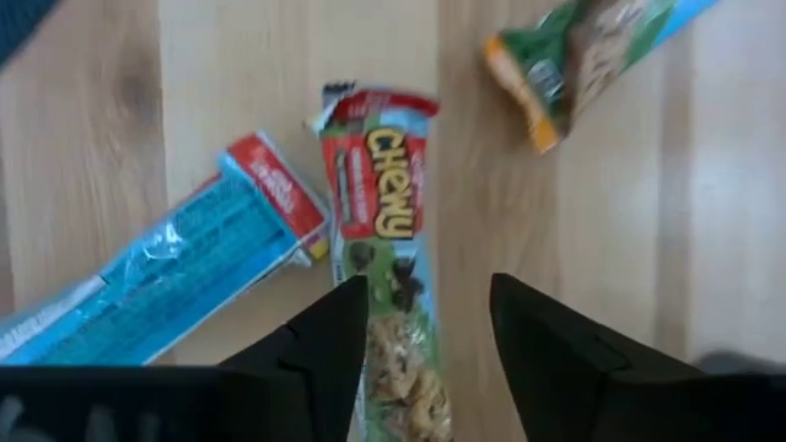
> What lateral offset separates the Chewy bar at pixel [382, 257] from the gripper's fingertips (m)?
0.014 left
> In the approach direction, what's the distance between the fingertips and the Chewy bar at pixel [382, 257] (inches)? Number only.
0.3
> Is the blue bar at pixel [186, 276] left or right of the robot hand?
left
